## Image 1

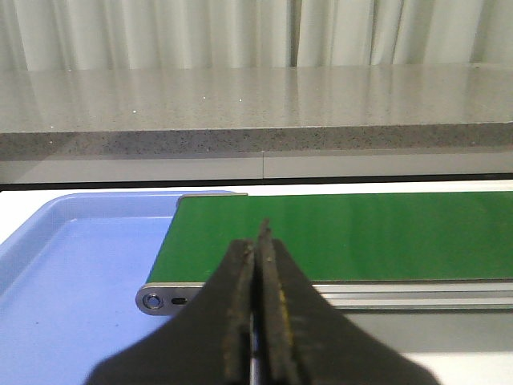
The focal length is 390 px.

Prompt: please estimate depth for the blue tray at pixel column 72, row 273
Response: 423 millimeters

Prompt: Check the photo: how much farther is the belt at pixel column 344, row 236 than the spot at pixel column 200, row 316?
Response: 287 millimeters

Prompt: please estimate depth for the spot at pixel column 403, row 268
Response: 316 millimeters

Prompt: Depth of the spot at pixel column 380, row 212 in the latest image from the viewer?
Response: 400 millimeters

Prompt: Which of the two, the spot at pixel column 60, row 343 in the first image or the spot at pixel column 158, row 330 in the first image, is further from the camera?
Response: The spot at pixel column 60, row 343 in the first image

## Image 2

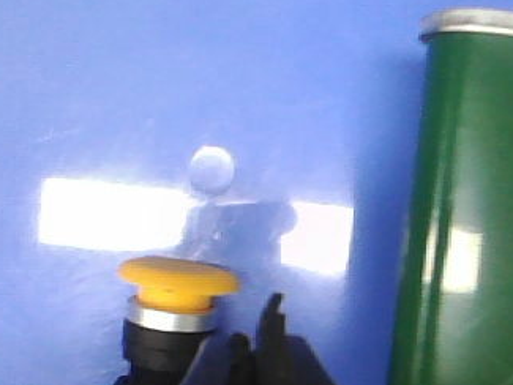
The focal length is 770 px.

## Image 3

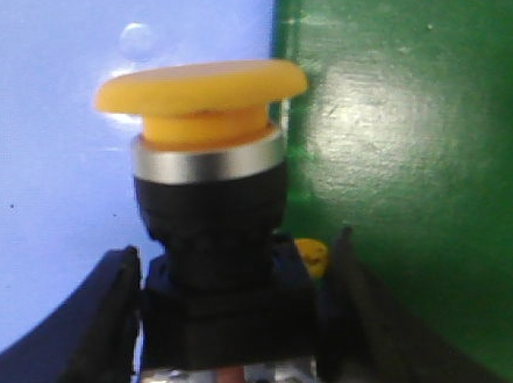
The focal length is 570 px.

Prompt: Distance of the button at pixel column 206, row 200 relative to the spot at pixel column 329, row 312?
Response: 35 millimeters

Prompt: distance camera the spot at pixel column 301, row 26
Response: 185 millimeters

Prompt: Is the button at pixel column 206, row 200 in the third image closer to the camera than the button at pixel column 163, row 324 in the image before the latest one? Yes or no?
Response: Yes

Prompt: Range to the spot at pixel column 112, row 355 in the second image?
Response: 261 millimeters

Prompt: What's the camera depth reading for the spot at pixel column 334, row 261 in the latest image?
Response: 116 millimeters

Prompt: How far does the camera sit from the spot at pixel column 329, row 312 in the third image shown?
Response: 114 millimeters

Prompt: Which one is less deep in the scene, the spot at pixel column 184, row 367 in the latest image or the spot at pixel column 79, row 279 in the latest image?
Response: The spot at pixel column 184, row 367 in the latest image

